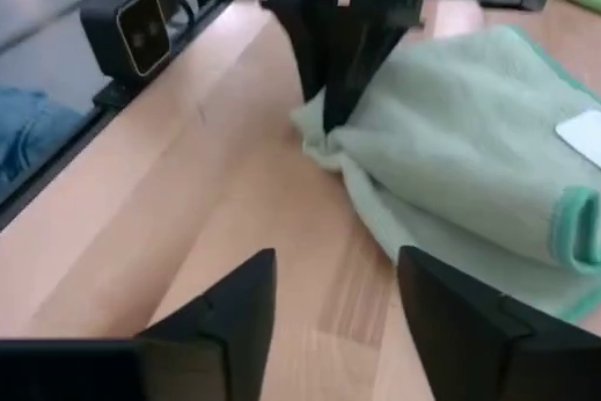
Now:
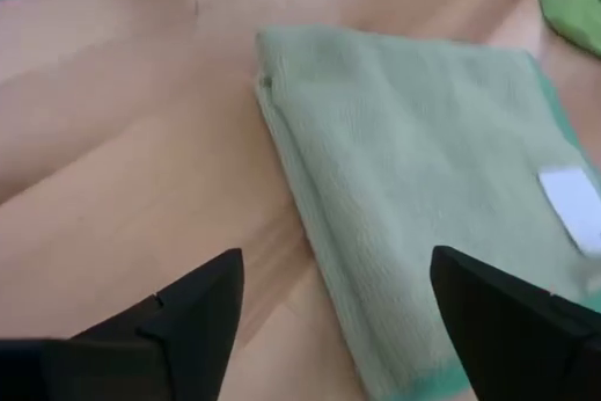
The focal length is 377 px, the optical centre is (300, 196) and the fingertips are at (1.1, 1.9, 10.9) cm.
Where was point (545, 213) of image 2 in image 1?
[573, 160]
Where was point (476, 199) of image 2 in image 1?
[507, 170]
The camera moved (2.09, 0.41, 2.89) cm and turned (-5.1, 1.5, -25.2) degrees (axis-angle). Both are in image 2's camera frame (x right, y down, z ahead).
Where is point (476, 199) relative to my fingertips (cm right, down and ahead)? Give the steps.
In image 1: (507, 170)
Lens distortion: too large to triangulate
Depth ≈ 18.6 cm
Right of the camera = (x - centre x) × depth / focal length = (476 - 300) × 18.6 / 377 = 8.7 cm
Down from the camera = (y - centre y) × depth / focal length = (199 - 196) × 18.6 / 377 = 0.1 cm
From the fingertips = (right, down, depth) - fingertips = (8.7, 0.1, 18.6) - (1.1, 1.9, 10.9) = (7.6, -1.8, 7.7) cm
If I closed now, would that point be between the fingertips? no
